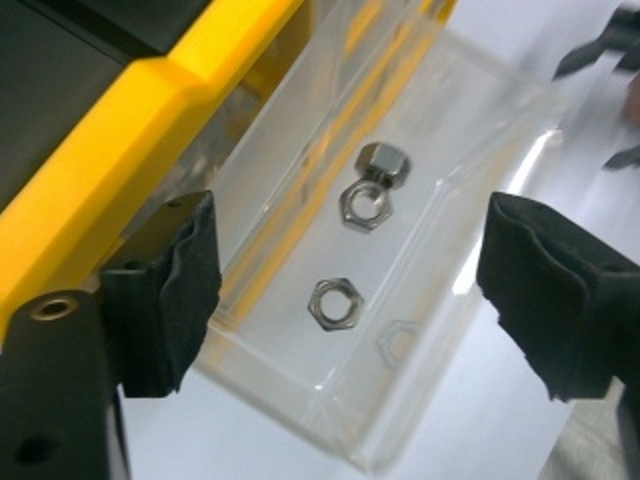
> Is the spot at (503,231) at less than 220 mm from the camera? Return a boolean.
true
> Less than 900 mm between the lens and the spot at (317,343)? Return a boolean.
true
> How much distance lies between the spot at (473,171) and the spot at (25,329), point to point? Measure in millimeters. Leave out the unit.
431
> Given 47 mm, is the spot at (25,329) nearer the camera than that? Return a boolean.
false
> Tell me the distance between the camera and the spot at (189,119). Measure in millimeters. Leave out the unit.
107
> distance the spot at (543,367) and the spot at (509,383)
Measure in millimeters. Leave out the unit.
350
